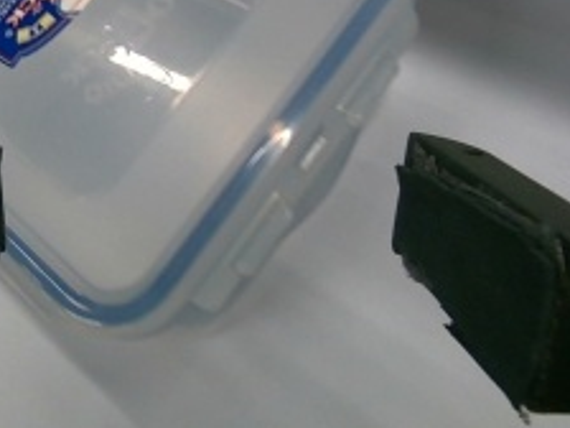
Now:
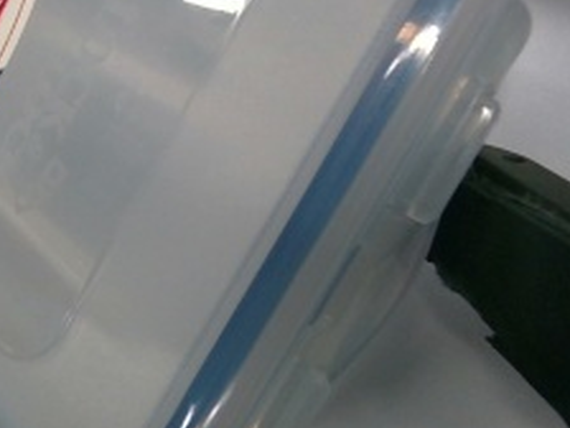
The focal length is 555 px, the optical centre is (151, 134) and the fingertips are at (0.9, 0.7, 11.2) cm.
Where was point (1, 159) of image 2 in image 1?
[74, 68]
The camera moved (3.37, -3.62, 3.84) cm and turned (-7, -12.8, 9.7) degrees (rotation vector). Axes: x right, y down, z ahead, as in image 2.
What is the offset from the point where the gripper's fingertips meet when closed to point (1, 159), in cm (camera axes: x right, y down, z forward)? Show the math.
Same point in image 1: (74, 68)
Lens distortion: small
Without the rotation = (74, 68) rotated by (7, 12.8, -9.7) degrees = (182, 2)
Parallax in x = 182 − 1 = 181 px
Pixels from centre = 182 − 151 = 31 px
Depth = (focal length × move right − pixels from centre × move ahead) ÷ parallax = (555 × 3.37 − 31 × 3.84) ÷ 181 = (1870.35 − 119.04) ÷ 181 = 1751.31 ÷ 181 = 9.7 cm
Right of the camera = (x − centre x) × depth ÷ focal length = (1 − 151) × 9.7 ÷ 555 = -2.6 cm
Down from the camera = (y − centre y) × depth ÷ focal length = (159 − 134) × 9.7 ÷ 555 = 0.4 cm
From the fingertips = (right, down, depth) − fingertips = (-2.6, 0.4, 9.7) − (0.9, 0.7, 11.2) = (-3.5, -0.3, -1.5) cm
Would closing now pinch that exact spot? maybe
